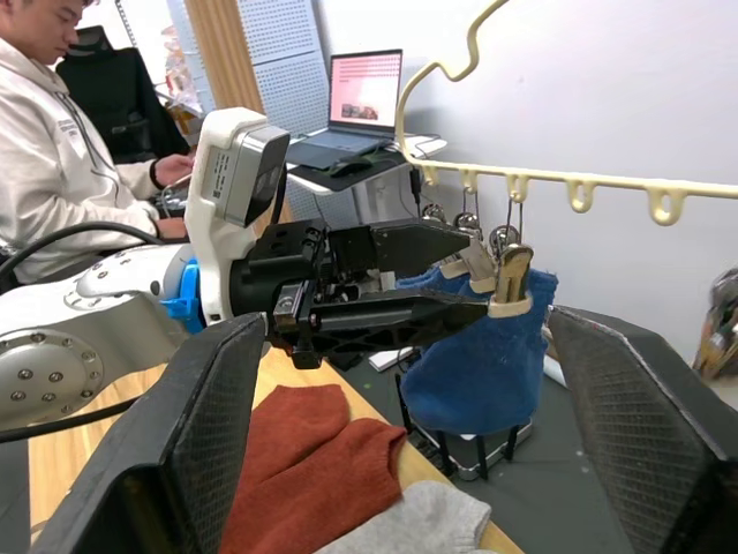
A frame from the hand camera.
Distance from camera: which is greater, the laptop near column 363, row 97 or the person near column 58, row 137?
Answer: laptop
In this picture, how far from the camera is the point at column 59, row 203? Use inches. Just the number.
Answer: 34.2
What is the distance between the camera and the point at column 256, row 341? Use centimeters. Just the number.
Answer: 10.0
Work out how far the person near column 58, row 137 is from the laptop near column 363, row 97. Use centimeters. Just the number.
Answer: 80.1
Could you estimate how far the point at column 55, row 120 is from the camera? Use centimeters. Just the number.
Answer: 89.1
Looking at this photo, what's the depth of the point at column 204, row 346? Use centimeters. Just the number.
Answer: 8.1
